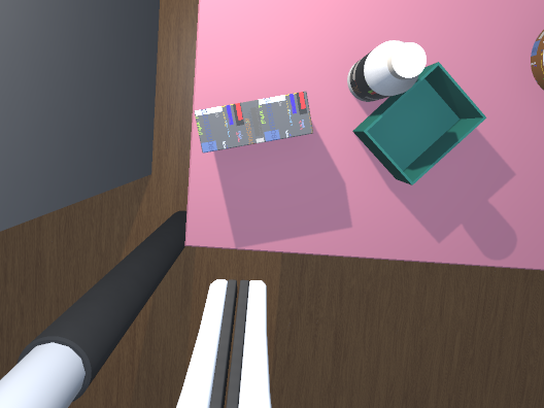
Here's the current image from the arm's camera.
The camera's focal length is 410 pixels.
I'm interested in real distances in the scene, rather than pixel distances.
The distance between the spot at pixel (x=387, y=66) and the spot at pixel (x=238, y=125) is 15.1 cm.
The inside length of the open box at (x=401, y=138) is 10.2 cm.
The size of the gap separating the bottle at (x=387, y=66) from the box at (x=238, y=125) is 6.0 cm.
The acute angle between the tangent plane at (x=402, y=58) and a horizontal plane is 0°.
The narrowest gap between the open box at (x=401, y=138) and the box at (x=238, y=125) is 5.7 cm.
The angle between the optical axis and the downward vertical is 10°.
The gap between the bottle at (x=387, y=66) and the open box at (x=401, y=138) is 0.6 cm.
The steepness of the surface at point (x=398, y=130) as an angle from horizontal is 0°.
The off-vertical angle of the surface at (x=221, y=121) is 90°.
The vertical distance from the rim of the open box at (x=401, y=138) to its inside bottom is 5.3 cm.
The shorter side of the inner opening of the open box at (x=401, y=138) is 7.5 cm.
